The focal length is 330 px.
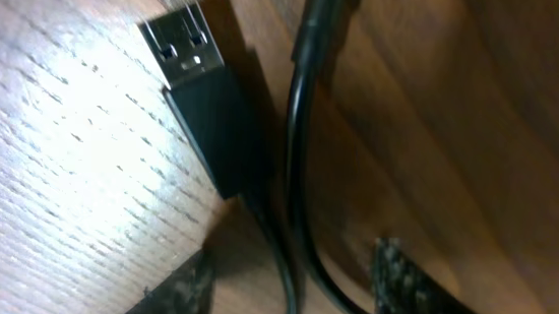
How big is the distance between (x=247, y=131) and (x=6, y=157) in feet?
0.203

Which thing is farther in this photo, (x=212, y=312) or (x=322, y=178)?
(x=212, y=312)

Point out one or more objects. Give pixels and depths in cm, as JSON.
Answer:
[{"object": "flat USB plug", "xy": [200, 89], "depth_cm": 6.7}]

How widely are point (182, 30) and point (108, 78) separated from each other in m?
0.022

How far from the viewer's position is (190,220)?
0.091 meters

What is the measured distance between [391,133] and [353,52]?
0.072 feet

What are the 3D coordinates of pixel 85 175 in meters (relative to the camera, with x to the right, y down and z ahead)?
(-0.049, 0.005, 0.084)

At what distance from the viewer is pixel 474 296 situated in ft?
0.347

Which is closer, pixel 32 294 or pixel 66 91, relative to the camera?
pixel 66 91

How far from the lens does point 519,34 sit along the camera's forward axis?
0.227ft

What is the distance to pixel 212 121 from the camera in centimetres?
7.0

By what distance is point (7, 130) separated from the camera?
79 millimetres

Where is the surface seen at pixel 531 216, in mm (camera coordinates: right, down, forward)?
(71, 17, 91)

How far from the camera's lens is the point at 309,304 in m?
0.107

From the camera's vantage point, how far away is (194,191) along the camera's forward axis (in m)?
0.087

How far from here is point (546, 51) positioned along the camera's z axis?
0.232 ft

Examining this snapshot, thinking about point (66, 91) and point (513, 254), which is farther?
point (513, 254)

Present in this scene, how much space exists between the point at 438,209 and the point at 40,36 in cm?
10.4
